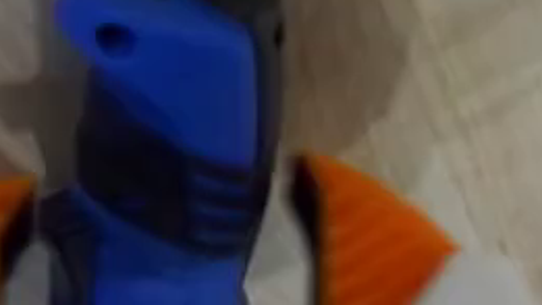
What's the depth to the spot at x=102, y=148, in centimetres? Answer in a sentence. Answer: The spot at x=102, y=148 has a depth from the camera of 17.4 centimetres.
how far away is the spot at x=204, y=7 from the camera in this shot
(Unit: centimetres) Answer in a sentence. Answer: The distance from the camera to the spot at x=204, y=7 is 16.6 centimetres.
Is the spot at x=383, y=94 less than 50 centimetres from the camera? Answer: Yes
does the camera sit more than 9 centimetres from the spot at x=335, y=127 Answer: Yes
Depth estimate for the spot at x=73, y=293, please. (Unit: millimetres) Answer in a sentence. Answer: Measured from the camera, the spot at x=73, y=293 is 192 millimetres away.
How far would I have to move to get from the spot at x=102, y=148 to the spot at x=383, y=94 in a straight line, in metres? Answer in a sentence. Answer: The direct distance between the spot at x=102, y=148 and the spot at x=383, y=94 works out to 0.077 metres.
